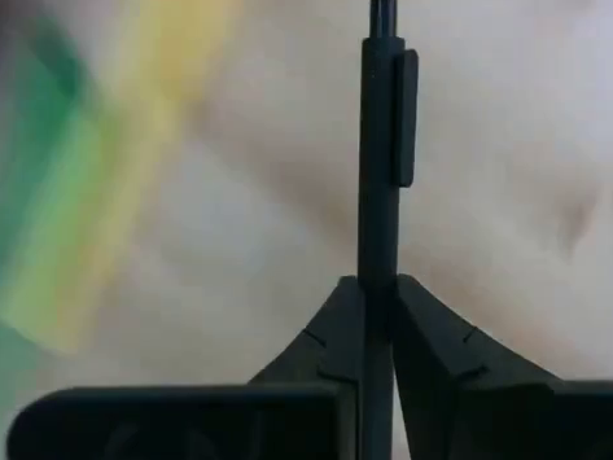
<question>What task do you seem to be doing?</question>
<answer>I seem to be picking up or moving a pen.</answer>
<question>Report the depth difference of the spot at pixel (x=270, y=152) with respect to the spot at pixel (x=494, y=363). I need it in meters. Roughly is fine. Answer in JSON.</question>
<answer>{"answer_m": 0.09}</answer>
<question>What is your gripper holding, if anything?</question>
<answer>A black pen</answer>
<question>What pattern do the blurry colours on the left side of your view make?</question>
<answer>Slanted green and yellow bands</answer>
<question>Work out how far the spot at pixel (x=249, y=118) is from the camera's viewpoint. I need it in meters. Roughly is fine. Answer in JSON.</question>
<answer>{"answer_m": 0.15}</answer>
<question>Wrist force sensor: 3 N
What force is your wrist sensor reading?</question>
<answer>My wrist force sensor reads 3 N.</answer>
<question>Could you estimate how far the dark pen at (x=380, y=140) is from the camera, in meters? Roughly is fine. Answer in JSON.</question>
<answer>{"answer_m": 0.09}</answer>
